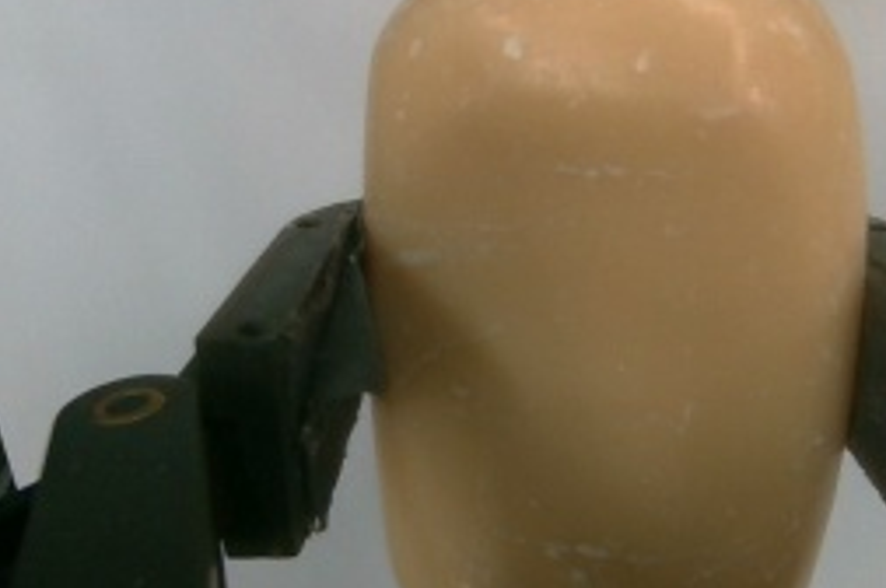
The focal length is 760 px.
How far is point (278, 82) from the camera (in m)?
0.172
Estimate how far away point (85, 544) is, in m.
0.051
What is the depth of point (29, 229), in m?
0.174
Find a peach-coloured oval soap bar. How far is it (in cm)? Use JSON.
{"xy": [618, 211], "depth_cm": 7.4}
